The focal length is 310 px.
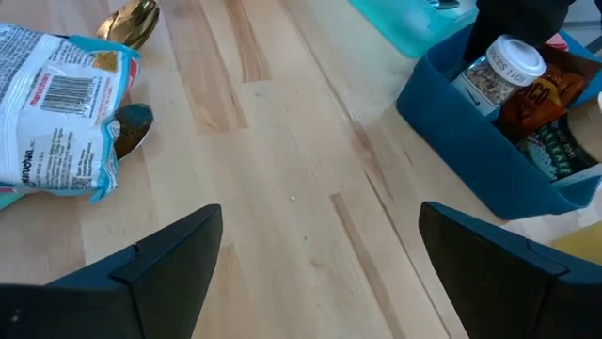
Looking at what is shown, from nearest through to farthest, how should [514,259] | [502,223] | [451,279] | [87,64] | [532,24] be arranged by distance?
[514,259], [451,279], [87,64], [532,24], [502,223]

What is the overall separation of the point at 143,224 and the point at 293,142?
0.136 metres

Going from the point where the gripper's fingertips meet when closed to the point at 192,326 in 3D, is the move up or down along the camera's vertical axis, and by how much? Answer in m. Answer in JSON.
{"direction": "down", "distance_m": 0.025}

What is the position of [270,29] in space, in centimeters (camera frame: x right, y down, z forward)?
(-3.3, -15.1, 33.5)

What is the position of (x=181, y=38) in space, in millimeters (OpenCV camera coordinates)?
(-116, -125, 295)

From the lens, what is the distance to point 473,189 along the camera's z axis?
0.998 feet

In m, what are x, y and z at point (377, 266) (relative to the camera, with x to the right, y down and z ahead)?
(0.061, 0.078, 0.244)

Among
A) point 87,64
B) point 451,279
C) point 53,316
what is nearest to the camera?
point 53,316

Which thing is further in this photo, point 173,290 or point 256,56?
point 256,56

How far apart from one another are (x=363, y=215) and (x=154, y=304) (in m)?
0.214

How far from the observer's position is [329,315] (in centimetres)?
21.7

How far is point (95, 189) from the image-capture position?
190mm

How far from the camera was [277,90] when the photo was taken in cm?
29.8

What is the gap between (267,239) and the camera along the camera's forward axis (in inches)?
9.04

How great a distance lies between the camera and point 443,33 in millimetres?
344

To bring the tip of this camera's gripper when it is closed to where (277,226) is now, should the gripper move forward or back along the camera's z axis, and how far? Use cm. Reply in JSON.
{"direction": "forward", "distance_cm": 12.8}

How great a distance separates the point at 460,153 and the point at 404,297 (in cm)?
15.0

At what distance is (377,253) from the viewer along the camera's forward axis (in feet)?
0.818

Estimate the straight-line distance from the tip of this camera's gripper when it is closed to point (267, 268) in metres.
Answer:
0.128

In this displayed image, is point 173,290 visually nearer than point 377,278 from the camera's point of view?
Yes

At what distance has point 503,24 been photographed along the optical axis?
0.249 m

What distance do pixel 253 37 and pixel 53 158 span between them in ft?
0.721

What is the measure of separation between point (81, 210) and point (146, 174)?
4.6cm

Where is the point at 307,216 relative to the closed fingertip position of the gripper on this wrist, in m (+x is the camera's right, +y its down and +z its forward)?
(-0.005, 0.020, 0.138)

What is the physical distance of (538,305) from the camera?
0.061 metres

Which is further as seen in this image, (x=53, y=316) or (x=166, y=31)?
(x=166, y=31)

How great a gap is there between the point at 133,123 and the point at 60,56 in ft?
0.195
